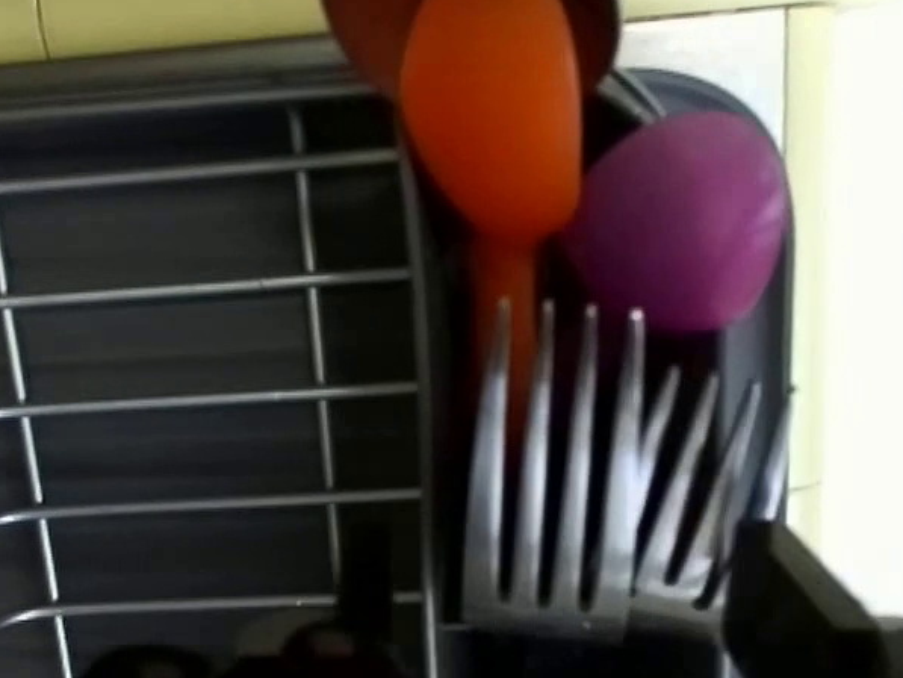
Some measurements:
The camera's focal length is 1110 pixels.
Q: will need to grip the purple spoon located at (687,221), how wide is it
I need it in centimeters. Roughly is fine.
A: about 3 cm
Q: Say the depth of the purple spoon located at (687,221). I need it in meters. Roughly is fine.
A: about 0.17 m
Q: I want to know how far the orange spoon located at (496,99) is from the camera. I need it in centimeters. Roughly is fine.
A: about 16 cm
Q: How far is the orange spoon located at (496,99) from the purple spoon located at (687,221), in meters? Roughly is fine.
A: about 0.03 m
